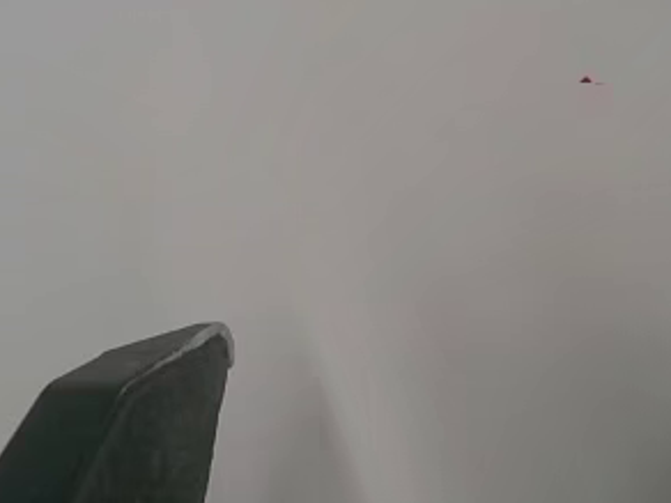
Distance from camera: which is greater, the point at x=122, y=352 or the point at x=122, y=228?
The point at x=122, y=228.
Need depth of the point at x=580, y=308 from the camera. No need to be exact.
~12 cm.
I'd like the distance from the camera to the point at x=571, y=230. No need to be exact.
~13 cm.
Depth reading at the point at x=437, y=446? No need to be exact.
~12 cm.
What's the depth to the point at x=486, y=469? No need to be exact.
~12 cm.
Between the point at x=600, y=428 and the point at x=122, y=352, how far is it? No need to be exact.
~6 cm.
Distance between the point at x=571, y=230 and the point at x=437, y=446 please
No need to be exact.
~4 cm.
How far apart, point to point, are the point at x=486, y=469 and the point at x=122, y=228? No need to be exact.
~6 cm.
